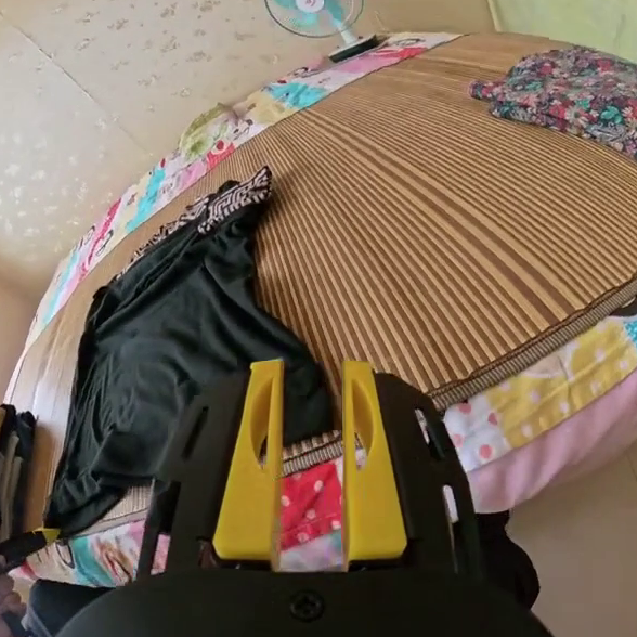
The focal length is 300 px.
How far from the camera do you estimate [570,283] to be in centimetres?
20.3

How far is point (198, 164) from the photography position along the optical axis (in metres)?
1.014

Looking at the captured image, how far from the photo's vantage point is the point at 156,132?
1.328 m

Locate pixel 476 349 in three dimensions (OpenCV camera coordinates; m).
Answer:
(0.120, 0.020, 0.215)

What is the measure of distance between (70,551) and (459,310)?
62.7 cm

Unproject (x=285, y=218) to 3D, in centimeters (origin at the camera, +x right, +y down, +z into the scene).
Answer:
(-5.0, -15.6, 46.2)

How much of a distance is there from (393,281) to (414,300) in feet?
0.111

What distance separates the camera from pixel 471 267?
0.848ft

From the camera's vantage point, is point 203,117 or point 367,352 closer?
point 367,352

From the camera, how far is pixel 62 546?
29.2cm

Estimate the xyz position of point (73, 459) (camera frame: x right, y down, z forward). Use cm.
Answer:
(-41.8, 22.1, 37.4)

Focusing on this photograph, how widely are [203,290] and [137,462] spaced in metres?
0.233

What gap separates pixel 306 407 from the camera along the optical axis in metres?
0.243

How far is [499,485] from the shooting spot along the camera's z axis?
0.171 metres

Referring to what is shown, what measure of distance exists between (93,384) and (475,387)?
0.591m

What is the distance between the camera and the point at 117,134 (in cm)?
125.4

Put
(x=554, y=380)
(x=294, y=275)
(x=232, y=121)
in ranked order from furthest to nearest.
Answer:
(x=232, y=121) → (x=294, y=275) → (x=554, y=380)

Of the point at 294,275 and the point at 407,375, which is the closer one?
the point at 407,375

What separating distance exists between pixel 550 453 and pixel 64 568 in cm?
68.9

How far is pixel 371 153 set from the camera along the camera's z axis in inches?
18.38

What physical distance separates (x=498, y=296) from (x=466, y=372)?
0.243ft

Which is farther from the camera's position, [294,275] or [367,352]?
[294,275]

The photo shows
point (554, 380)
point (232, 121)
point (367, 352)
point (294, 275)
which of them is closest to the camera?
point (554, 380)
